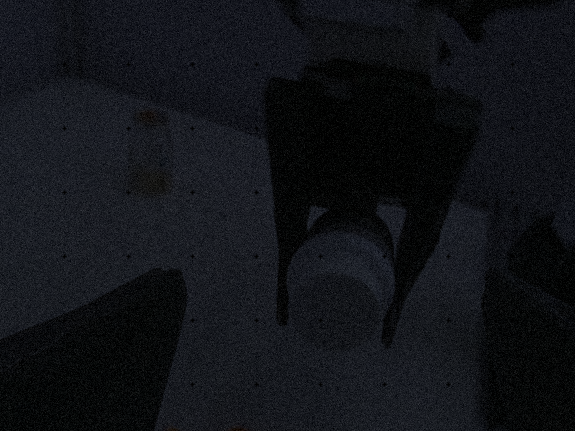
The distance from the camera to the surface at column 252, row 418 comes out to 41.1cm.
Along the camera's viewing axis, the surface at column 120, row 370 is 11.1cm out.
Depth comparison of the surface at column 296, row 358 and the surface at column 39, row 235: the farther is the surface at column 39, row 235.
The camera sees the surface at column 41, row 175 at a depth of 62.9cm.
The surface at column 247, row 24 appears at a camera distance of 76.0cm.
